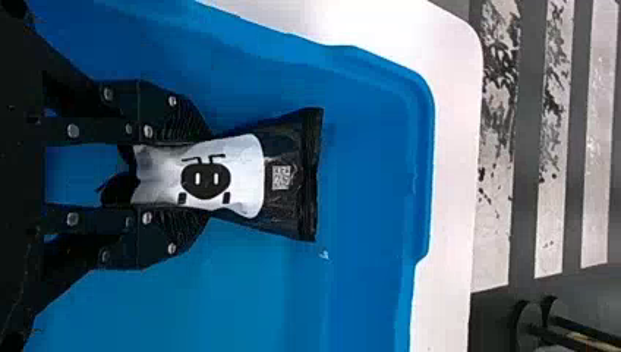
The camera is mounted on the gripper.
- Work out how far the bin at (352, 292) is from the camera's viewpoint. Measure in feet. Tell me briefly.
- I'd say 0.8 feet.
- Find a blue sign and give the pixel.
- I can't find the blue sign in this picture.
